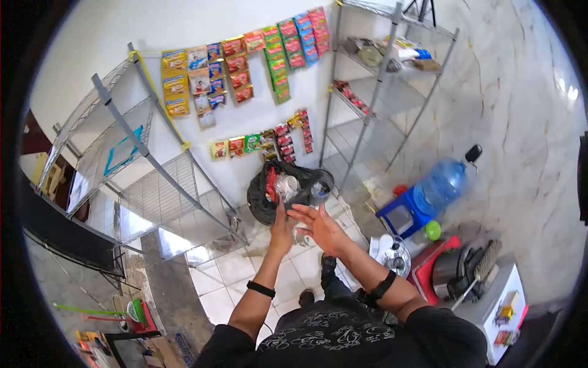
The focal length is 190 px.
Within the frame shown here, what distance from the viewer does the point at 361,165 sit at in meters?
1.692

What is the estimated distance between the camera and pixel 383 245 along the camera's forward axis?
1139mm

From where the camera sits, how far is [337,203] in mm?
1632

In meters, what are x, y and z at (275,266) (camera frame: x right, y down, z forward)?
(-0.084, 0.236, 0.467)

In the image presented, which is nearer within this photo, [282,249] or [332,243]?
[332,243]

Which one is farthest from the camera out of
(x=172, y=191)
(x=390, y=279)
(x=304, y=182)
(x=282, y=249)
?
(x=304, y=182)

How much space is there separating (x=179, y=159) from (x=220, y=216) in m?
0.447

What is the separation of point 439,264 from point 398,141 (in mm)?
1069

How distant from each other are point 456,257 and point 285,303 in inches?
48.20

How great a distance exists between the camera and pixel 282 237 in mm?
497

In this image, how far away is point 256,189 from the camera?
1.062 metres

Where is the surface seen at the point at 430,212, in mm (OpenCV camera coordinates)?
(876, 235, 1098)

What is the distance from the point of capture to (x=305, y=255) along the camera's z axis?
54.88 inches

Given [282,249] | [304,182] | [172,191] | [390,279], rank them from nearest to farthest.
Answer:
[390,279]
[282,249]
[172,191]
[304,182]

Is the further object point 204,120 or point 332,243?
point 204,120

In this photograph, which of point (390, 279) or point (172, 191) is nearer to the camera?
point (390, 279)

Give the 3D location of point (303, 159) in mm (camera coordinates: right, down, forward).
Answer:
(-18, -153, 1483)

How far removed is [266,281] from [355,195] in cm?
135.1

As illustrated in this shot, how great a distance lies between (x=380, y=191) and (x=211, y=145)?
1464mm

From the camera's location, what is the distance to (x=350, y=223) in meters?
1.531

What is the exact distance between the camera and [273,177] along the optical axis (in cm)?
118.3

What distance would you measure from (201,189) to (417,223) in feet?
5.008

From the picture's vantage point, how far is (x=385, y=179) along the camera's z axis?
1.726 meters
